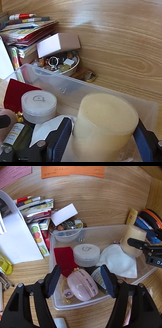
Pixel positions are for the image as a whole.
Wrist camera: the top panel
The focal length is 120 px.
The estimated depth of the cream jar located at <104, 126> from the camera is 8 centimeters.
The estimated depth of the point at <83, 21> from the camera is 24 centimeters.
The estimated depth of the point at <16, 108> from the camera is 20 centimeters.
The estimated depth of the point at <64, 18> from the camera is 26 centimeters.
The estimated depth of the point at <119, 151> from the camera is 9 centimeters.
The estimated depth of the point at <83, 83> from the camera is 17 centimeters.
